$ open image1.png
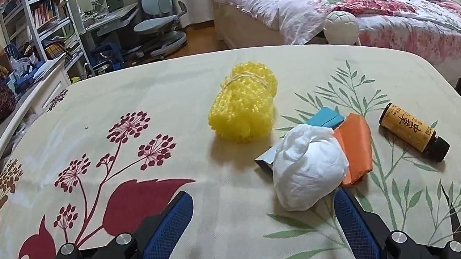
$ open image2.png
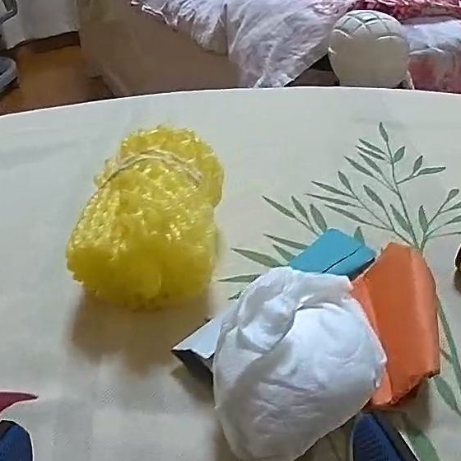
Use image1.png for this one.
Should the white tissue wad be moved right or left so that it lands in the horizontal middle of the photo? left
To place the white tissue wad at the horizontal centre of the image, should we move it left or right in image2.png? left
